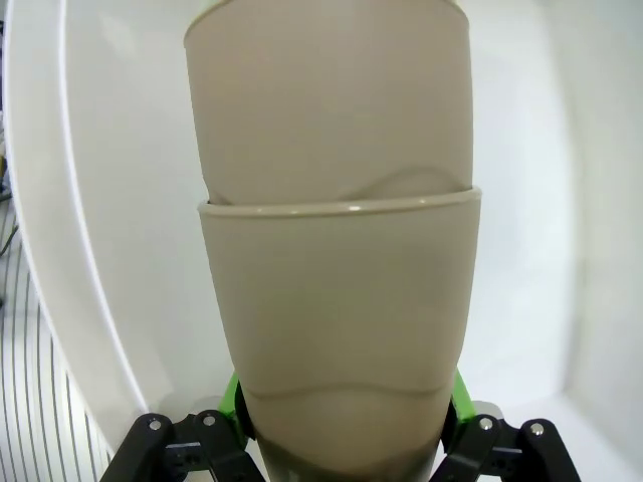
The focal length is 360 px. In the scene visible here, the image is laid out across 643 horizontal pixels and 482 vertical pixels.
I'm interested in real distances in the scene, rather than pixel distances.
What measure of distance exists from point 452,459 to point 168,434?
0.251ft

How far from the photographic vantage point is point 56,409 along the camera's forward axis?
0.372 m

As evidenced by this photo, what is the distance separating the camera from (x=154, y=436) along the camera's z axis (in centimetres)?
8.1

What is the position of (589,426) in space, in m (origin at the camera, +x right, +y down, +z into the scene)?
(0.257, 0.165, 0.247)

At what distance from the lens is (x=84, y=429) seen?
1.205 ft

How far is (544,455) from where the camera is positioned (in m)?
0.069

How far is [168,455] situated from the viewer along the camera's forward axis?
0.272 ft

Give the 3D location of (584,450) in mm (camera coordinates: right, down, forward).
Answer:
(258, 193, 246)

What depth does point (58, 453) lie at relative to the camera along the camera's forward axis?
35.2 cm

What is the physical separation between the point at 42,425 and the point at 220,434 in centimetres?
50.5

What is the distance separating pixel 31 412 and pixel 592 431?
705 mm

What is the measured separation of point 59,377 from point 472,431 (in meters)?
0.521

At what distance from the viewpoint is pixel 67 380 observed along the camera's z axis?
0.387 metres

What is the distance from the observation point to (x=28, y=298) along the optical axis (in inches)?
16.45

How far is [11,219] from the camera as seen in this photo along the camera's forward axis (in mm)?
449

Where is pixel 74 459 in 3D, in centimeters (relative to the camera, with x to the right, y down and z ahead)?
(-34.0, 28.3, 35.2)
